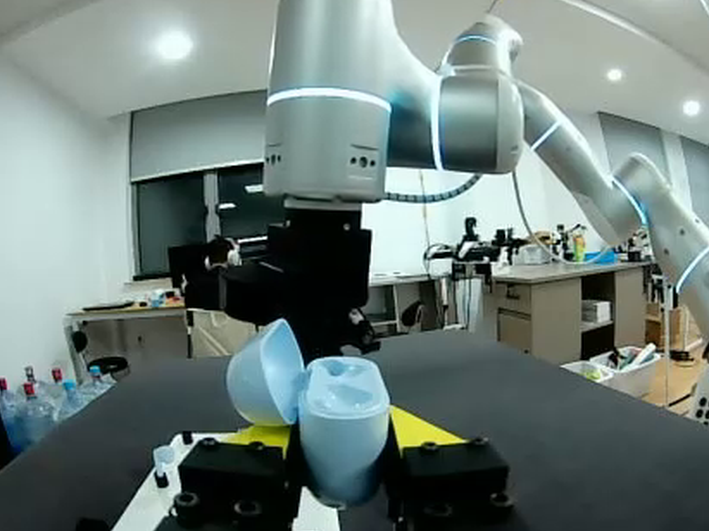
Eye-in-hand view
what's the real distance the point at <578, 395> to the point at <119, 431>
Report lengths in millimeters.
about 522 mm

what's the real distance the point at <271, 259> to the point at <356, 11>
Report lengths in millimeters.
about 201 mm

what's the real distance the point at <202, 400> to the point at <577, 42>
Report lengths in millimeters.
about 3095 mm

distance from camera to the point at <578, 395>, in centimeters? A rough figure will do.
about 33 cm

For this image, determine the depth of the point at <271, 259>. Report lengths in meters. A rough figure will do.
about 0.28 m

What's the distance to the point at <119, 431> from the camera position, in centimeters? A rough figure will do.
about 32 cm

